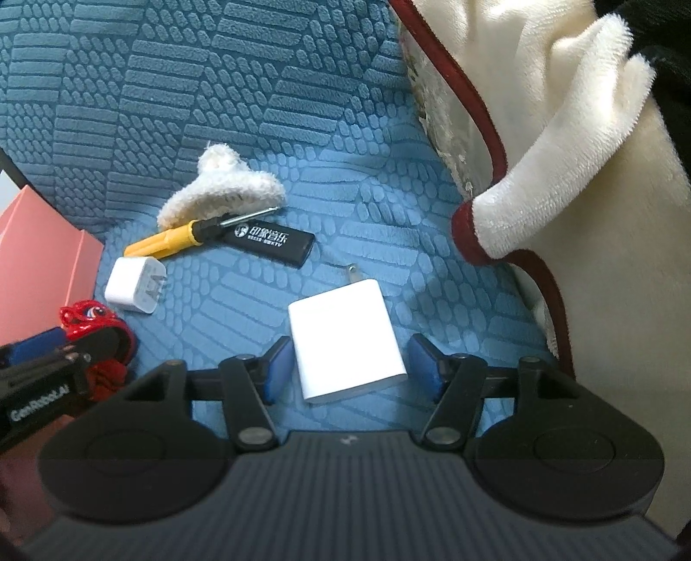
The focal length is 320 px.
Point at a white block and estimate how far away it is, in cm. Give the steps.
Pixel: (346, 345)
Edges: (297, 358), (392, 328)
Apparent size = √((392 - 297)² + (358 - 328)²) = 100 px
True size ≈ 4.3 cm
Depth = focal length × true size / apparent size = 320 × 4.3 / 100 = 13.8 cm
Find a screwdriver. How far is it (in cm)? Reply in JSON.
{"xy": [198, 232], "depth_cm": 21.6}
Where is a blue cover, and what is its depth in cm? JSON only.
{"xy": [116, 94], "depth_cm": 17.0}
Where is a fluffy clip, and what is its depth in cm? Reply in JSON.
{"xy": [226, 187], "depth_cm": 20.9}
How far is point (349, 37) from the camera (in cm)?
18.4
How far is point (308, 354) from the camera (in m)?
0.132
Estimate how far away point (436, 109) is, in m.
0.192
